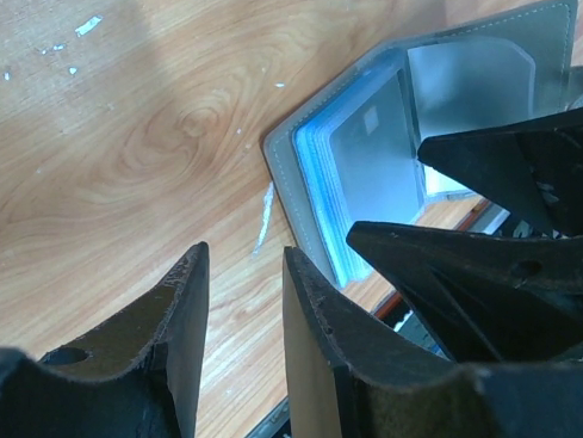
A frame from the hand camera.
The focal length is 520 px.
i need the depth for the spot at (379, 304)
Answer in a sentence.
The range from the camera to the spot at (379, 304) is 316 mm.
i need the depth for the spot at (298, 106)
Answer in a sentence.
The range from the camera to the spot at (298, 106) is 210 mm.
i need the depth for the spot at (292, 79)
Answer in a sentence.
The range from the camera to the spot at (292, 79) is 202 mm.
i need the depth for the spot at (479, 300)
Answer in a sentence.
The range from the camera to the spot at (479, 300) is 190 mm.
i need the depth for the spot at (308, 171)
Answer in a sentence.
The range from the camera to the spot at (308, 171) is 213 mm.
